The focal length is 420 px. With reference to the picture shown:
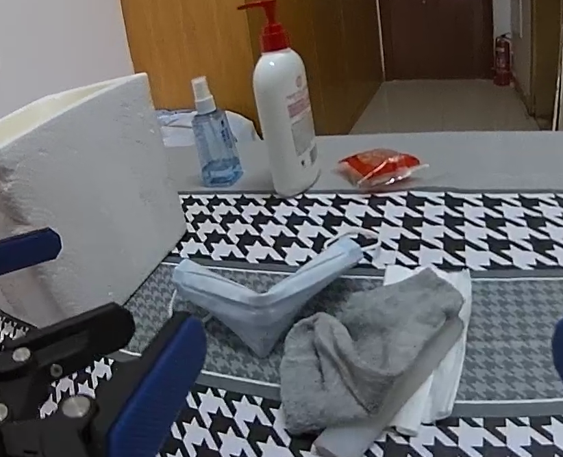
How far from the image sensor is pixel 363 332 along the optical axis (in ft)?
0.783

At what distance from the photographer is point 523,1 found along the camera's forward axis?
7.434 feet

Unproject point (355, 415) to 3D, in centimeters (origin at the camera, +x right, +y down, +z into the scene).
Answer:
(3.1, 8.9, 18.4)

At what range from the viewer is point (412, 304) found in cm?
22.6

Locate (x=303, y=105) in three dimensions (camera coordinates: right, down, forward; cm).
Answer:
(2.0, -12.4, 41.1)

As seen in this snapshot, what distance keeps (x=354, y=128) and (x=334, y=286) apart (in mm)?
2574

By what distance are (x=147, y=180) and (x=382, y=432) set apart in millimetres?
273

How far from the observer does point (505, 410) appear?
18.1 centimetres

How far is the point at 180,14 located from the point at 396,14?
2589mm

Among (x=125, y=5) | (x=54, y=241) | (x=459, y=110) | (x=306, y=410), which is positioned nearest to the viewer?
(x=306, y=410)

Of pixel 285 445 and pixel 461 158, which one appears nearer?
pixel 285 445

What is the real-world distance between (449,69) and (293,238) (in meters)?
3.670

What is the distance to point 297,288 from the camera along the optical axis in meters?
0.247

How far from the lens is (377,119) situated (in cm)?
279.5

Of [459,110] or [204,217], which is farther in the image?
[459,110]

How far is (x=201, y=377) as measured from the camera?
0.835 ft

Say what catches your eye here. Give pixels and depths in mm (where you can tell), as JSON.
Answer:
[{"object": "pale blue mask", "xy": [268, 298], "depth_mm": 238}, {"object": "black-and-white houndstooth cloth", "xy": [515, 223], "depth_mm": 311}, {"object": "grey sock", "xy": [371, 346]}, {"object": "white foam box", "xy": [70, 182], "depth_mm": 276}, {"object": "white bottle", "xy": [285, 120], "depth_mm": 395}]

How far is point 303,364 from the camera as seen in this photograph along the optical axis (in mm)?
220
